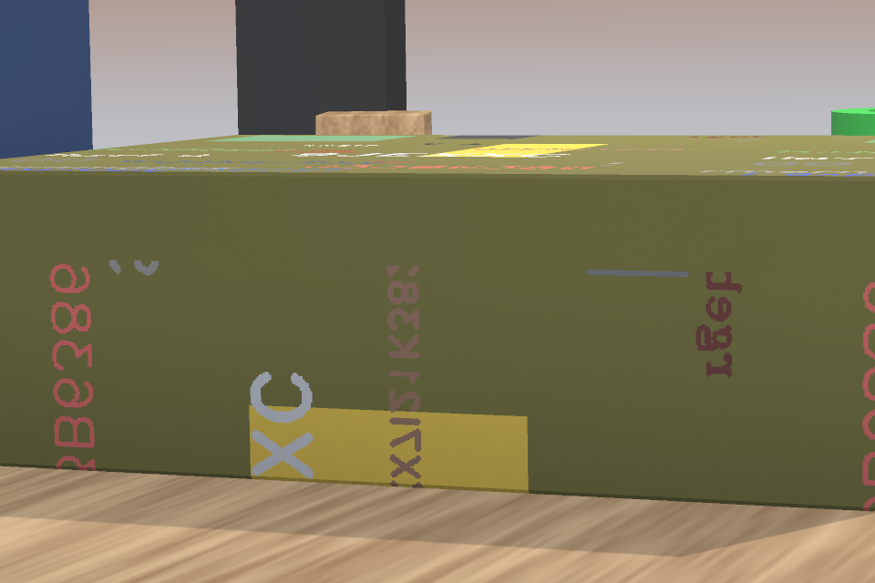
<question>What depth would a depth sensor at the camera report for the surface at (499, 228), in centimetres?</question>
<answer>48.6 cm from the camera.</answer>
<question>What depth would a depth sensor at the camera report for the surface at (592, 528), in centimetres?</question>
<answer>45.6 cm from the camera.</answer>
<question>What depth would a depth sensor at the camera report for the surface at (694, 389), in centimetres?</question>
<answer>47.6 cm from the camera.</answer>
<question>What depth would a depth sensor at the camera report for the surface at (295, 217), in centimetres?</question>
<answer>50.1 cm from the camera.</answer>
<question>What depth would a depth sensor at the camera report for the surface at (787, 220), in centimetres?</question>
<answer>46.7 cm from the camera.</answer>
